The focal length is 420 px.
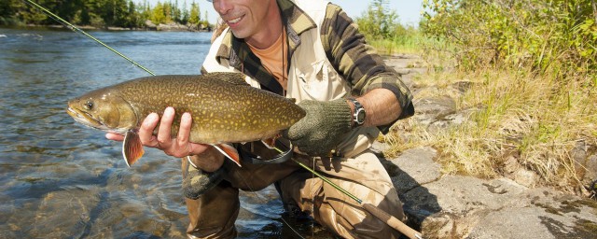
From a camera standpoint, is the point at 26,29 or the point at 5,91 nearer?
the point at 5,91

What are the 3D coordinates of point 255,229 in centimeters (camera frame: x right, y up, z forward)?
(-40, -102, 394)

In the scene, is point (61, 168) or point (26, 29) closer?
point (61, 168)

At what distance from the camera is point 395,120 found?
3061mm

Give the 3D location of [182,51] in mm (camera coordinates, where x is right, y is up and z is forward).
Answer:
(-6668, 3883, 24391)

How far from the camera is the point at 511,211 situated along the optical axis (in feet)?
11.5

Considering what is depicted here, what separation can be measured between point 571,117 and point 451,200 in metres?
1.82

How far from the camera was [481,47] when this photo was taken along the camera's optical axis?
7.61 m

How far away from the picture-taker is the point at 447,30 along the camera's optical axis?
9.48 m

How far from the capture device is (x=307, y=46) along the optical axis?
332 cm

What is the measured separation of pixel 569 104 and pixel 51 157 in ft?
21.1

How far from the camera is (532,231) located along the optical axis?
3.18 meters

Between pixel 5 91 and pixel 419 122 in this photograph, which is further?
pixel 5 91

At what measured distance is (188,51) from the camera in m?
24.9

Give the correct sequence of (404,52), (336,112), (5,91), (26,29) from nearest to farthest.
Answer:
(336,112)
(5,91)
(404,52)
(26,29)

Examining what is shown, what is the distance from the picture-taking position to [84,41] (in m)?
23.9

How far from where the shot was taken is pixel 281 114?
106 inches

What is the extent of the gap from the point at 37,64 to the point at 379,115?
14.5m

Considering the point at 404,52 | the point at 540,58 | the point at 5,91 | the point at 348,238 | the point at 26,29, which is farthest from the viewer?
the point at 26,29

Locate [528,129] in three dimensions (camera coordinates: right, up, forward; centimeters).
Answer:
(249, -11, 461)

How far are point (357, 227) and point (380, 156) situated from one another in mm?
1800

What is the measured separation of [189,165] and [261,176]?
1.94ft

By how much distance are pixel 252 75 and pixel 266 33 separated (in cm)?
35
